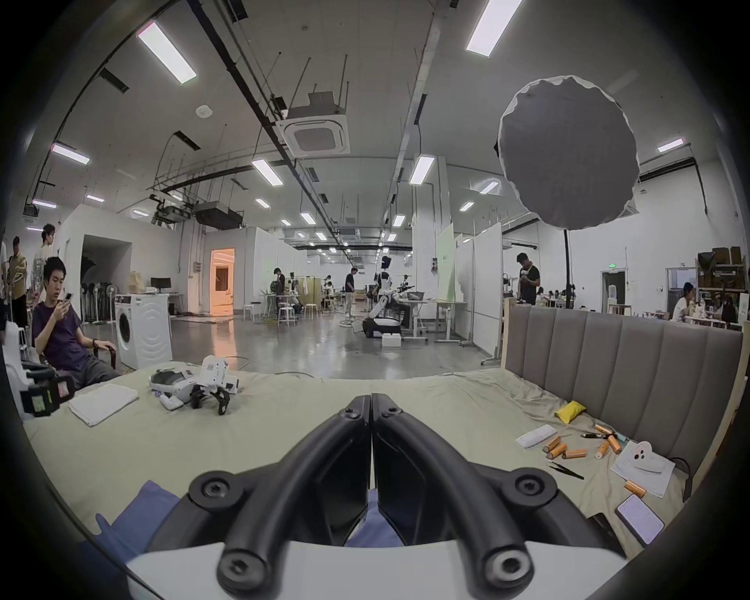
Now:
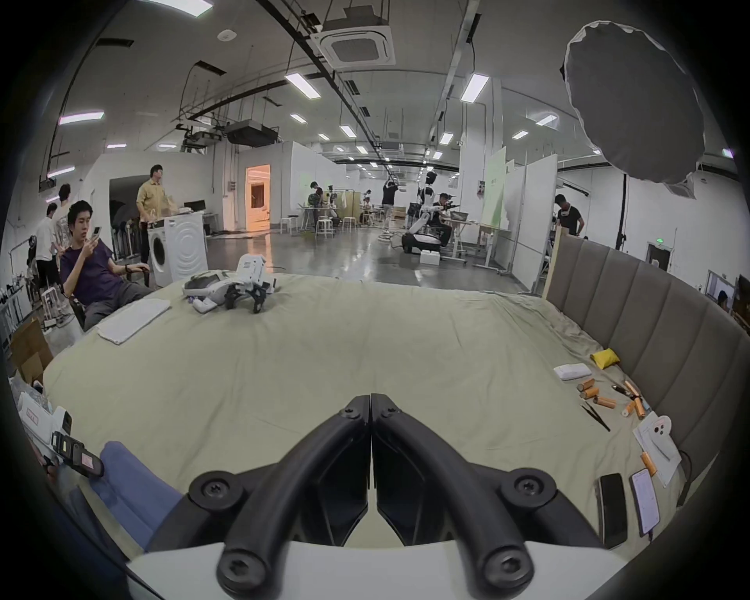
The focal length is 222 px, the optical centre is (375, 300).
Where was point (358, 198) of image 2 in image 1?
[318, 284]
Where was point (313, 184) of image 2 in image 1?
[276, 271]
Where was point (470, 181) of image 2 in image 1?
[424, 258]
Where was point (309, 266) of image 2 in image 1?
[273, 355]
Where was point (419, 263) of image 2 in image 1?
[381, 347]
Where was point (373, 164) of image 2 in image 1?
[332, 249]
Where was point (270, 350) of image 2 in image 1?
[238, 454]
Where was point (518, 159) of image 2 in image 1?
[466, 230]
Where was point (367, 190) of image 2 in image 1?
[327, 275]
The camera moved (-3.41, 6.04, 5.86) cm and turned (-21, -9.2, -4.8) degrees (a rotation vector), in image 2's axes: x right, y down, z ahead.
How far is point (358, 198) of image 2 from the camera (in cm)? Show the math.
Match in image 1: (318, 284)
Lens distortion: small
Without the rotation = (318, 284) rotated by (21, 9.2, 4.8) degrees = (357, 194)
Shift in y = 194 - 198 = -4 px, too small to triangulate
Depth ≈ 622.7 cm
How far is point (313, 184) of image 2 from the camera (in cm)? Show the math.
Match in image 1: (276, 271)
Lens distortion: too large to triangulate
Depth ≈ 594.4 cm
